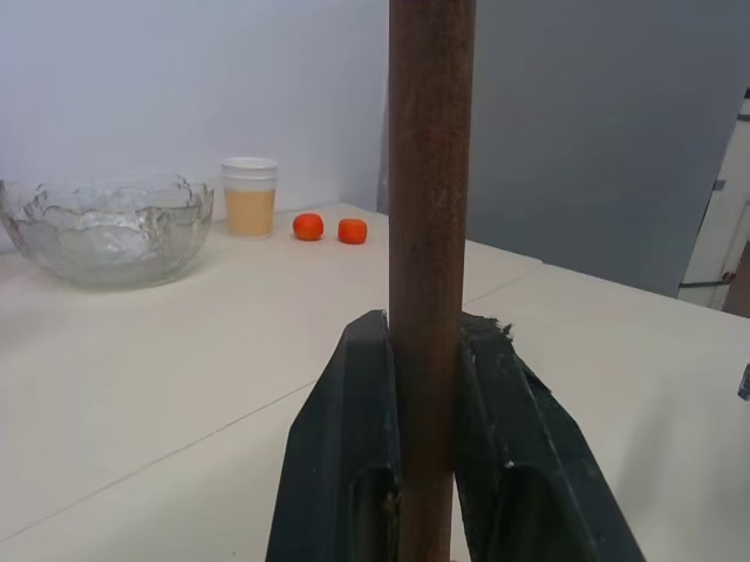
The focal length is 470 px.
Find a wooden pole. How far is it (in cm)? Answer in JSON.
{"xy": [430, 29], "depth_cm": 6.6}
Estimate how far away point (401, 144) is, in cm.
7.1
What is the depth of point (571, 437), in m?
0.063
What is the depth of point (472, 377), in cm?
6.9
